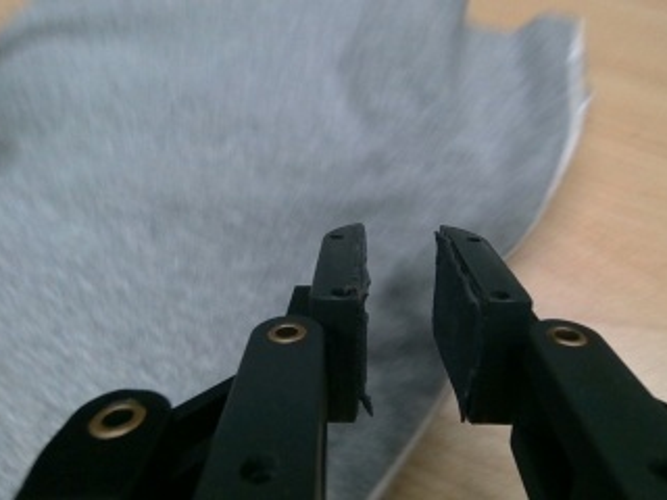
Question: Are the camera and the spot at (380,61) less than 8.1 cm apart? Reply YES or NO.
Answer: NO

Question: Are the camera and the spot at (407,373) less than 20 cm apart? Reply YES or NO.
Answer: YES

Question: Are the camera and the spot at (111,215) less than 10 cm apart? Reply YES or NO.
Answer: NO

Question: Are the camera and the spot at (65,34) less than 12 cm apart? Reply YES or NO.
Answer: NO

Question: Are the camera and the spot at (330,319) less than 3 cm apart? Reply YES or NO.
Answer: NO

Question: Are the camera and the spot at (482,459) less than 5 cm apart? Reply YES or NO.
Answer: NO

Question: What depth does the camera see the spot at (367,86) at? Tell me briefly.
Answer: About 17.3 cm.

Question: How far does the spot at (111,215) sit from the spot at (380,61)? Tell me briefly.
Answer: 11.4 cm or so.

